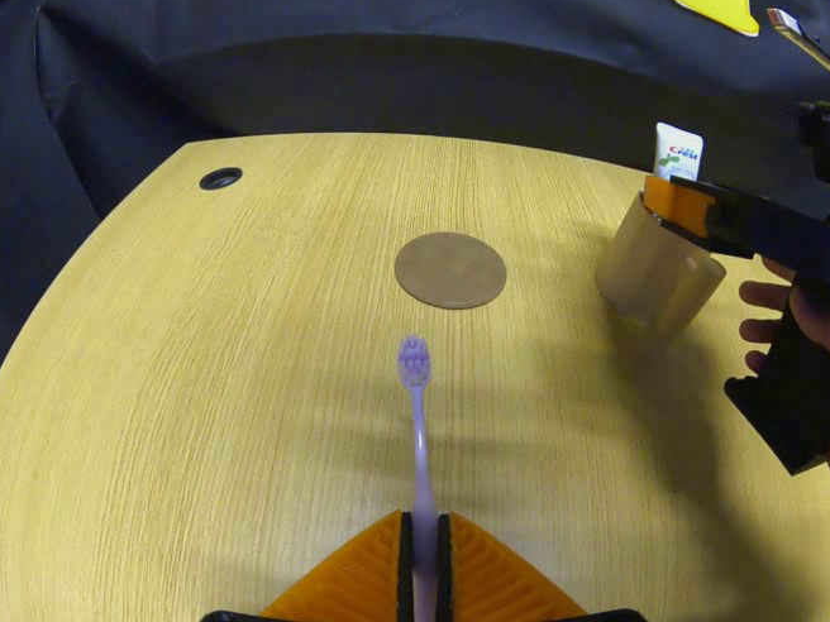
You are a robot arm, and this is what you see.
| the round brown coaster width (real) | 0.090 meters |
| the round brown coaster at [451, 269] to the translucent cup at [653, 273] dist | 0.156 meters |
| depth of the translucent cup | 0.261 meters |
| nearer item, the wooden desktop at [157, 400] vs the round brown coaster | The wooden desktop |
